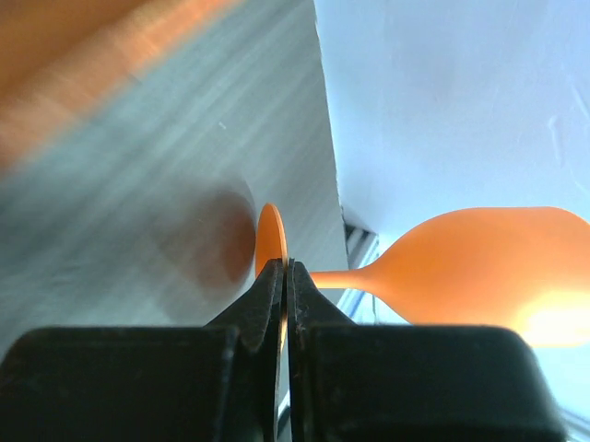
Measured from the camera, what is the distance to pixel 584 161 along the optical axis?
236 millimetres

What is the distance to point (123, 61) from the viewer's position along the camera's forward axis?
109mm

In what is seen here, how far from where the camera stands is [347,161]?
361 millimetres

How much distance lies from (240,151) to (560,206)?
0.252 m

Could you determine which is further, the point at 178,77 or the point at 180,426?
the point at 178,77

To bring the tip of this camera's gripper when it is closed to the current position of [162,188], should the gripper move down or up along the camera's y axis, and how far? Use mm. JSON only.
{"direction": "up", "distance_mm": 32}

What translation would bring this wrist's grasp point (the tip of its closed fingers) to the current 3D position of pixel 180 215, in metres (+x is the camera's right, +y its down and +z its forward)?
(-0.044, -0.022, 0.001)

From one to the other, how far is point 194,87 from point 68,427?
0.127m

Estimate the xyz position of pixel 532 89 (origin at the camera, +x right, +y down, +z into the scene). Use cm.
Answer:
(14.7, -8.2, 21.8)

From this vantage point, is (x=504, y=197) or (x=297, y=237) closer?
(x=297, y=237)

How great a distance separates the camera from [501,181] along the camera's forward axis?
0.283 m

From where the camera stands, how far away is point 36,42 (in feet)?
0.292

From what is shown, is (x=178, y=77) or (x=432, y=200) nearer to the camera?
(x=178, y=77)

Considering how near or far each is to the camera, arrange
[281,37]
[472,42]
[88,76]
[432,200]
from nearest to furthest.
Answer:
1. [88,76]
2. [281,37]
3. [472,42]
4. [432,200]

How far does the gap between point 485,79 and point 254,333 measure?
23.1cm

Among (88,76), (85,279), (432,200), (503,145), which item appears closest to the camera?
(88,76)

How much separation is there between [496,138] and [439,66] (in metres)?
0.068

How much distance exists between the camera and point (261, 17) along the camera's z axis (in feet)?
0.499

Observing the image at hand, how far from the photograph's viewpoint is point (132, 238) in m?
0.133

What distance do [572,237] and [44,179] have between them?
0.191 m

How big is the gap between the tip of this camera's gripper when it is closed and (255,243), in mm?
56

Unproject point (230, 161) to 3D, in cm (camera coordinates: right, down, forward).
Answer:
(-2.7, -2.9, 16.7)

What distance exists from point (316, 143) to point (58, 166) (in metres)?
0.157

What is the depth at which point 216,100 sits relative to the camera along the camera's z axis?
0.146m

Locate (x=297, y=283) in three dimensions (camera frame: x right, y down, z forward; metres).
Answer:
(0.002, 0.018, 0.113)

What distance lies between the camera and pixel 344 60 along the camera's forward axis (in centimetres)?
26.6

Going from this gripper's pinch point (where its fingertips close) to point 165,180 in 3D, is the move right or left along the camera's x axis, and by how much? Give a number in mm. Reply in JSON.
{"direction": "left", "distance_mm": 45}
